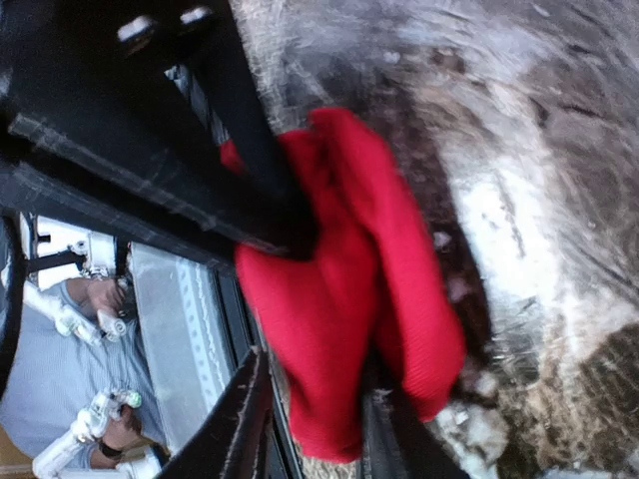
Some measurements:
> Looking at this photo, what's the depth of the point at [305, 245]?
7.6 cm
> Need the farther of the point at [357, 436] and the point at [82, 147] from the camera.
The point at [357, 436]
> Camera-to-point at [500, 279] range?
5.9 cm
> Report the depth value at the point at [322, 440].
6.7 cm
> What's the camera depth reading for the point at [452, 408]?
6.9 cm
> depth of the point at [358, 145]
7.3 cm
